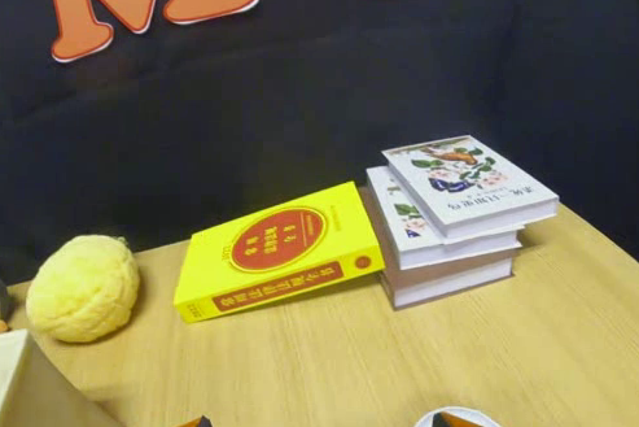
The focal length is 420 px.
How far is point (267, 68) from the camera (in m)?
0.62
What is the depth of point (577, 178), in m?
0.75
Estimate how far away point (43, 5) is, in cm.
48.2
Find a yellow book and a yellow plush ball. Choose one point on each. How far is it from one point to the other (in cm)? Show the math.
Yellow book: pixel (301, 245), depth ≈ 49.7 cm
Yellow plush ball: pixel (82, 295), depth ≈ 45.6 cm
Difference across the image ≈ 27.3 cm
Depth difference = 49.7 − 45.6 = 4.1 cm
Distance = √(difference across the image² + depth difference²) = √(27.3² + 4.1²) = 27.6 cm
